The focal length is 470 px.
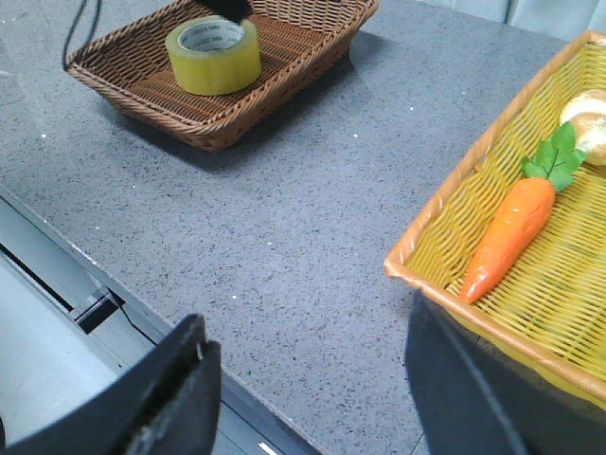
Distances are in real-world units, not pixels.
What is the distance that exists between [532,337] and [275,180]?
27.3cm

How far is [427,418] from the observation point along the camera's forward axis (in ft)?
0.328

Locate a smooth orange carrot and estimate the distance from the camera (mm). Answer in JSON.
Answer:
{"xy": [511, 231], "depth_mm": 379}

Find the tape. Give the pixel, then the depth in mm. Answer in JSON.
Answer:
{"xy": [213, 54], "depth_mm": 532}

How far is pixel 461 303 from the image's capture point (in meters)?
0.299

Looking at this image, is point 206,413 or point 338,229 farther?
point 338,229

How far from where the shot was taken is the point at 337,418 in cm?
32.4

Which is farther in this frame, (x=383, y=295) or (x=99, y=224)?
(x=99, y=224)

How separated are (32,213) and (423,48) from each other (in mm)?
527

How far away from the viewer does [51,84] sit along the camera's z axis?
63.1 cm

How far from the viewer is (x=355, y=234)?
43.3cm

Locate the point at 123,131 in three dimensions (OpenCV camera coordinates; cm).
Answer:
(-20.9, -10.1, 55.5)

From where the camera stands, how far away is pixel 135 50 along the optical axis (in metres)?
0.599

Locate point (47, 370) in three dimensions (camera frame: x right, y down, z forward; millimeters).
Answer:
(-658, 400, 1228)

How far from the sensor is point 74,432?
0.067 meters

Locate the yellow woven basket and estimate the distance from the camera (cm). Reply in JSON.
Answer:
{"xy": [446, 237], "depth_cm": 37.0}

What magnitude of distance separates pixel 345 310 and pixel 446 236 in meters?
0.100

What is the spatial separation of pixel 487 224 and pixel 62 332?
1246mm

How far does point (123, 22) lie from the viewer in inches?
29.37

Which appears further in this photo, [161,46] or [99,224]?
[161,46]
